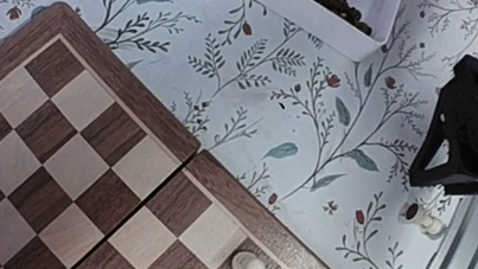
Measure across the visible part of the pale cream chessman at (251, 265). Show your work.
Real size ≈ 1.9 cm
Opposite edges: (231, 265), (265, 265)
Apparent size = 265 - 231 = 34 px
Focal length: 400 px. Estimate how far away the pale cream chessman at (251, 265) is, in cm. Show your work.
Distance = focal length · real size / apparent size = 400 · 1.9 / 34 = 22.4 cm
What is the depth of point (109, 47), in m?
0.26
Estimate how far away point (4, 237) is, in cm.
20.5
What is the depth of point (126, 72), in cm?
25.7
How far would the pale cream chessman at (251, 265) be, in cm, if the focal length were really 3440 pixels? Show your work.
Distance = focal length · real size / apparent size = 3440 · 1.9 / 34 = 192.2 cm
